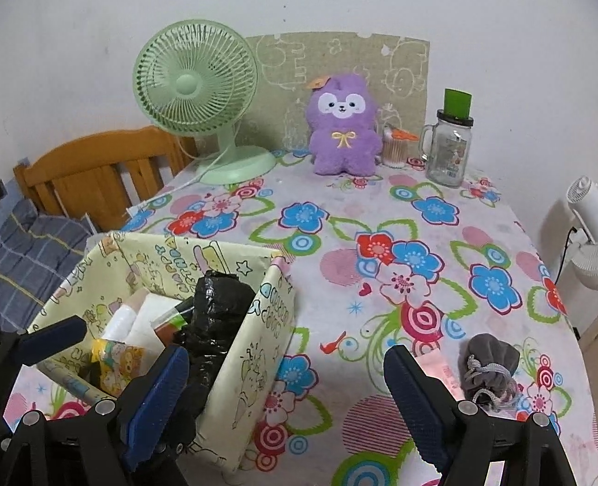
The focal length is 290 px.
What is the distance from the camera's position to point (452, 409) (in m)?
0.07

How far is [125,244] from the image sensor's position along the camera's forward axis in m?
0.26

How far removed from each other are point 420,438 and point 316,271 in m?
0.27

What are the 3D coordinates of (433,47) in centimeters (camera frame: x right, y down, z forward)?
(28.5, -42.1, 45.1)

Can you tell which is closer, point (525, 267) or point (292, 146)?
point (525, 267)

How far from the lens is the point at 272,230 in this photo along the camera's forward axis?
0.40 meters

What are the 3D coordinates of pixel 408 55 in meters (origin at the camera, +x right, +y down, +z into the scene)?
(0.234, -0.402, 0.478)

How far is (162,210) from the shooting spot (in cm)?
48.2

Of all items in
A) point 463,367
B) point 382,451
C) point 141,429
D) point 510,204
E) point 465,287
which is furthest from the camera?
point 510,204

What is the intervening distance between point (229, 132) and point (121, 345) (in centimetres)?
46.2

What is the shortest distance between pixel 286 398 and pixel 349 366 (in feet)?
0.20

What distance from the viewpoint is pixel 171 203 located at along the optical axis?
0.50 metres

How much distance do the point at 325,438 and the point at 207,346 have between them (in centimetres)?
11.8

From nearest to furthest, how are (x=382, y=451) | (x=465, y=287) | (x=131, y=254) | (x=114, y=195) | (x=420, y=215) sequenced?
(x=382, y=451)
(x=131, y=254)
(x=465, y=287)
(x=420, y=215)
(x=114, y=195)

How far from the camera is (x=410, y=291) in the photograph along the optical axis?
29.7 centimetres

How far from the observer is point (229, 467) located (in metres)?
0.14

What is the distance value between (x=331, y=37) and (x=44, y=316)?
25.83 inches

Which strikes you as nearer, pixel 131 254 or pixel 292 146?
pixel 131 254

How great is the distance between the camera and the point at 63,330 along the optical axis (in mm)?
126

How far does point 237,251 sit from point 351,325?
13.4 centimetres

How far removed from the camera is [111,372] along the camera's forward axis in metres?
0.19

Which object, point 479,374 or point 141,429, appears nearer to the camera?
point 141,429

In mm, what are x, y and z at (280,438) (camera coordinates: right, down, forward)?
(-13, 152, 186)
